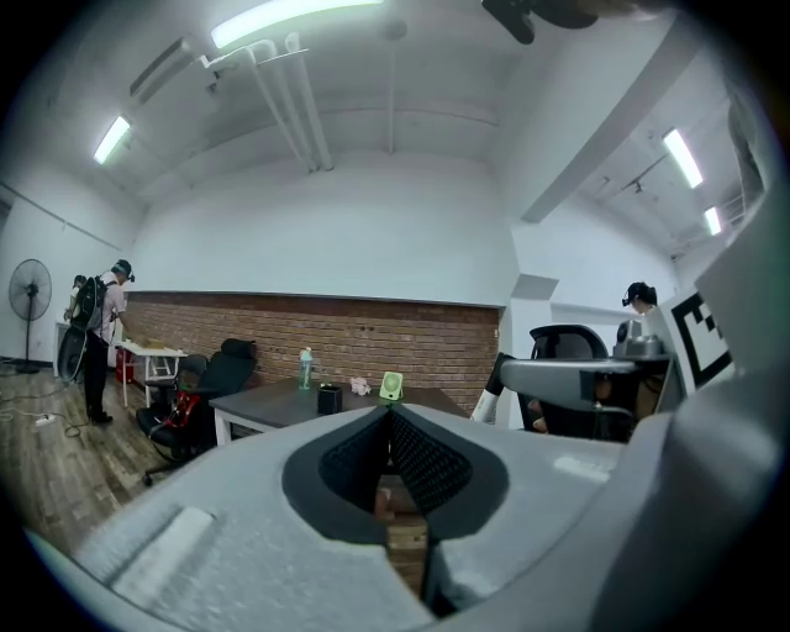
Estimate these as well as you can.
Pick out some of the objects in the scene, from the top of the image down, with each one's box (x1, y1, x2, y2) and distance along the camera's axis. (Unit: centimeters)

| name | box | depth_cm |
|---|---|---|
| light blue water bottle | [299, 347, 312, 390] | 116.3 |
| green desk fan | [379, 372, 404, 400] | 112.0 |
| pink plush toy | [351, 378, 372, 395] | 115.0 |
| black pen holder | [317, 385, 342, 416] | 76.7 |

